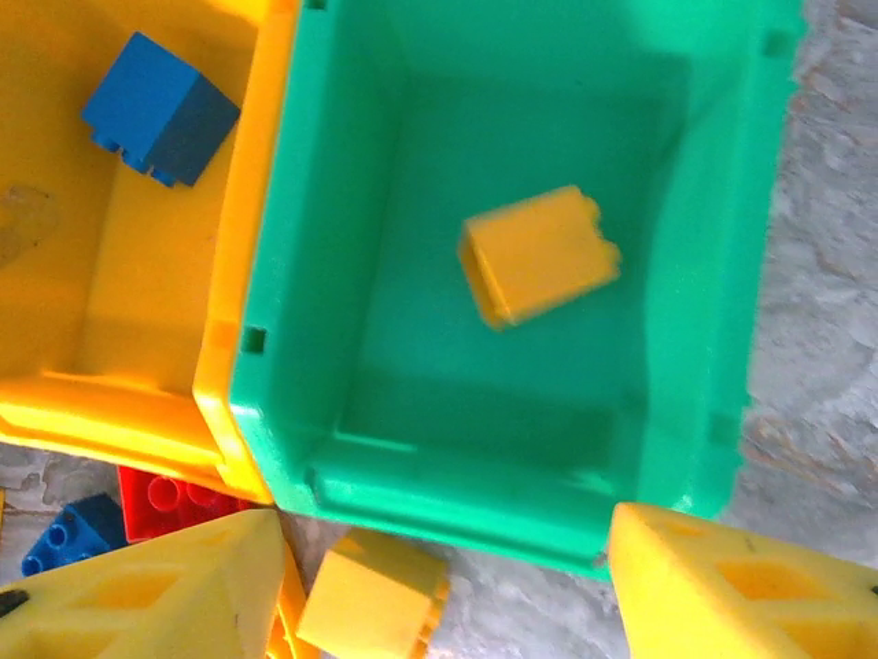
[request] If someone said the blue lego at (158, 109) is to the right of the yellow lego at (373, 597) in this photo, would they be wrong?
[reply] yes
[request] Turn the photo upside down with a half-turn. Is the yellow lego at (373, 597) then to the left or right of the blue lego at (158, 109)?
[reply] left
